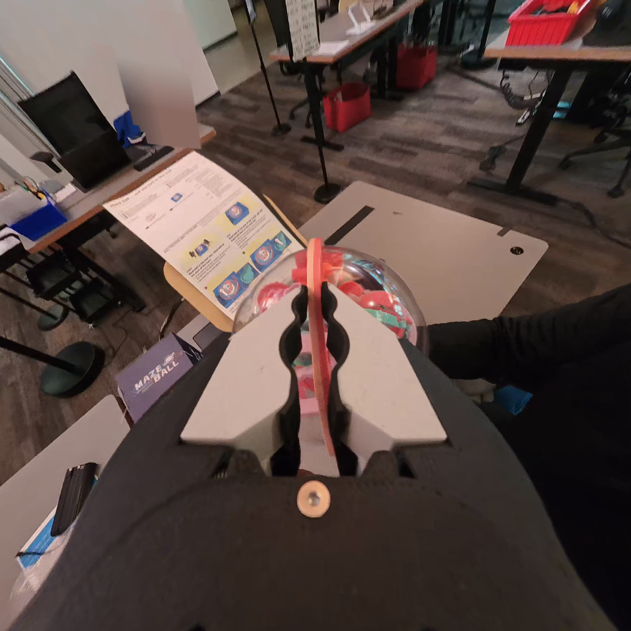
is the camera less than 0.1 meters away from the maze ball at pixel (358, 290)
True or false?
false

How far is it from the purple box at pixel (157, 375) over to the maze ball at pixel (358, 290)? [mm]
653 millimeters

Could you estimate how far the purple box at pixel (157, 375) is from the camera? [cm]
64.4 centimeters

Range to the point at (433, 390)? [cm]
7.5 centimeters

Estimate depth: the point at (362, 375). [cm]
8.0 centimeters

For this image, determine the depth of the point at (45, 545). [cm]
63.6 centimeters

